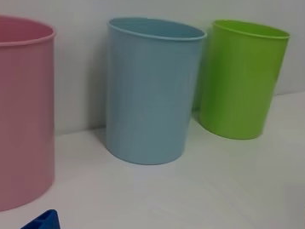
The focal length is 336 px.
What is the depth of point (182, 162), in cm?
58.2
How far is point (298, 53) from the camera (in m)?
0.93
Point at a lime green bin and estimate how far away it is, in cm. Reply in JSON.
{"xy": [240, 76], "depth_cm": 62.5}
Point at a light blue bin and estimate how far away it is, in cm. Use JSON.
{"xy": [149, 91], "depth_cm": 48.9}
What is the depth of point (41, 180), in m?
0.44
